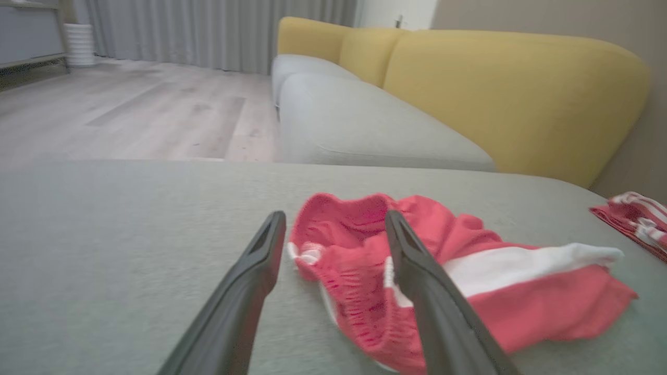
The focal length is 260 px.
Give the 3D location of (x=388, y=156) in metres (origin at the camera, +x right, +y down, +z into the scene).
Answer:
(0.133, -0.102, 0.610)

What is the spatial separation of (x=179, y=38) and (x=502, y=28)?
3.245 metres

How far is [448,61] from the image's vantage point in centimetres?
98.9

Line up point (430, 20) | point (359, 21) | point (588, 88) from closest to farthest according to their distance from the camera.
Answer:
point (588, 88) → point (430, 20) → point (359, 21)

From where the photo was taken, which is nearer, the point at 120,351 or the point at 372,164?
the point at 120,351

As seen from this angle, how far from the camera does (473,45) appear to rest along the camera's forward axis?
88.7 cm

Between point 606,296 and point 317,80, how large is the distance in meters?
1.219

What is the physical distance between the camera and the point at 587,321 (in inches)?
7.20

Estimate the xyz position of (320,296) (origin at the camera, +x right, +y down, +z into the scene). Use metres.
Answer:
(-0.010, 0.073, 0.191)

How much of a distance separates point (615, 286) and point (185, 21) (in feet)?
12.464

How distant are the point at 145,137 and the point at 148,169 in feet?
3.736

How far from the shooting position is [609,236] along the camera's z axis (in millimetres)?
344

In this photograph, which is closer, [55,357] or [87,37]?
[55,357]

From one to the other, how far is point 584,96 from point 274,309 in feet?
2.704

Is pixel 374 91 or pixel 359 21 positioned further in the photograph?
pixel 359 21

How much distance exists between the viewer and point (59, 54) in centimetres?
184.1

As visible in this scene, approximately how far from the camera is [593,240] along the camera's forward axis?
0.323 m

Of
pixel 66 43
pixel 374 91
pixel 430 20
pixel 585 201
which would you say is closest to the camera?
pixel 585 201

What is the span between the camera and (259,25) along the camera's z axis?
2.934 m

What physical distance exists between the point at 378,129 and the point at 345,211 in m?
0.503

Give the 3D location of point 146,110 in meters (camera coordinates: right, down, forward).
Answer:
(-1.143, -0.546, 1.523)

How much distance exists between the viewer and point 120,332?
5.87 inches

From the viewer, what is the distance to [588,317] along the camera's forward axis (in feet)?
0.607
